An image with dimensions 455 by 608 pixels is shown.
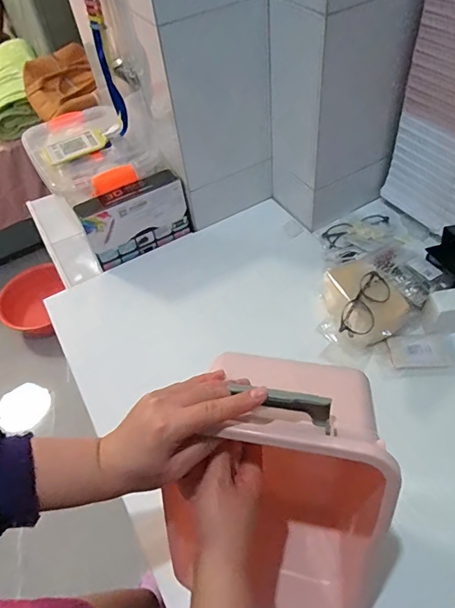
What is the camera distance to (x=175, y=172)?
0.903m

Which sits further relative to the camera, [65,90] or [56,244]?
[65,90]

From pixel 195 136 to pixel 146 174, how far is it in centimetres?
13.7

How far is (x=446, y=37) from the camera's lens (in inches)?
26.51

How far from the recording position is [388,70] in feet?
2.465

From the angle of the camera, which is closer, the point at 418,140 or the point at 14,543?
the point at 418,140

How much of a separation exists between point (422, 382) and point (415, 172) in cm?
41.9

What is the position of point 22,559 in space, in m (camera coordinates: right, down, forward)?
(-0.598, 0.743, 1.274)

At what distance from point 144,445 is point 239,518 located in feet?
0.327

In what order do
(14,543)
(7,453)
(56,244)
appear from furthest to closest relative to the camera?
(14,543) → (56,244) → (7,453)

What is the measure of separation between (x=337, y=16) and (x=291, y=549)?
2.395 ft

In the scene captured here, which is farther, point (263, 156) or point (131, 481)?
point (263, 156)

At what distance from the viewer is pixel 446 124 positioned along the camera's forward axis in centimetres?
74.1

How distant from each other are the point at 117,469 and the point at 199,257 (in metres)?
0.603

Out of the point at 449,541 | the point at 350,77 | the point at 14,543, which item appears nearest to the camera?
the point at 449,541

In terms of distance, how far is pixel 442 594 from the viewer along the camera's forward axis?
51.0 cm

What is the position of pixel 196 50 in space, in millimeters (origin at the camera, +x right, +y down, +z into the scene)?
(-51, -415, 718)

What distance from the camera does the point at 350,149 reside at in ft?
2.749

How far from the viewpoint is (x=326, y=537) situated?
54.7 cm

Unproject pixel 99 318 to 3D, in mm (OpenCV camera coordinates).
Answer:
(-262, 29, 892)

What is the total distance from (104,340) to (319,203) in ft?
1.704

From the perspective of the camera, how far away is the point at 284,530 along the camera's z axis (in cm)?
55.5

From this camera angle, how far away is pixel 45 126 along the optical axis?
105.8cm
